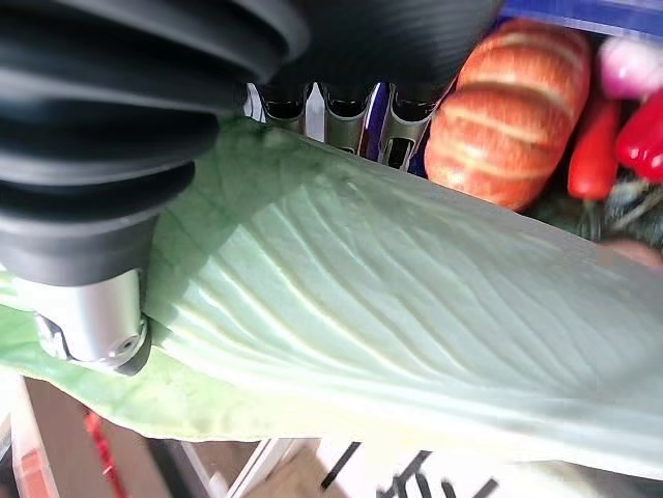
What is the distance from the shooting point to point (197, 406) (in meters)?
0.111

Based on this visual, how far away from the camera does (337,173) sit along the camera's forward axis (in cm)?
9.5

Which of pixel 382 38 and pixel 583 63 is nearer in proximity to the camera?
pixel 382 38

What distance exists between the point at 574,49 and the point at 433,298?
364 mm

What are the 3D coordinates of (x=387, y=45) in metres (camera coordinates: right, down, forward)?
(0.015, -0.044, 0.067)

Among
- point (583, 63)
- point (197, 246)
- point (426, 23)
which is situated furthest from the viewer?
point (583, 63)

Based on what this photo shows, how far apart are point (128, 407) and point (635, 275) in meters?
0.174

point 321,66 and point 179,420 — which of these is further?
point 179,420

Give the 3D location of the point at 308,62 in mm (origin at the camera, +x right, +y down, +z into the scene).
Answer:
(-2, -42, 70)

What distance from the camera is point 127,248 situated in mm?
64

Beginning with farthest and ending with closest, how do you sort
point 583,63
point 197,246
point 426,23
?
point 583,63 → point 197,246 → point 426,23

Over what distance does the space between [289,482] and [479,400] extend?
516 mm

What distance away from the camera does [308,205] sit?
9.0cm

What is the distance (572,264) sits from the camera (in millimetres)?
101

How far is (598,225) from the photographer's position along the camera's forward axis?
381 millimetres

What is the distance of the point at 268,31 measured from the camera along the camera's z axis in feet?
0.166

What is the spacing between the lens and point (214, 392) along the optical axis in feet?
0.366

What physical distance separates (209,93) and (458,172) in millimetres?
366

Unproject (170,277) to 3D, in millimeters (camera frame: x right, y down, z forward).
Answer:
(-38, 4, 88)

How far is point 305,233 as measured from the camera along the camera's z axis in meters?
0.088

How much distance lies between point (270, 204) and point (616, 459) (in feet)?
0.433

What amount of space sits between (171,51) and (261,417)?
0.104 metres
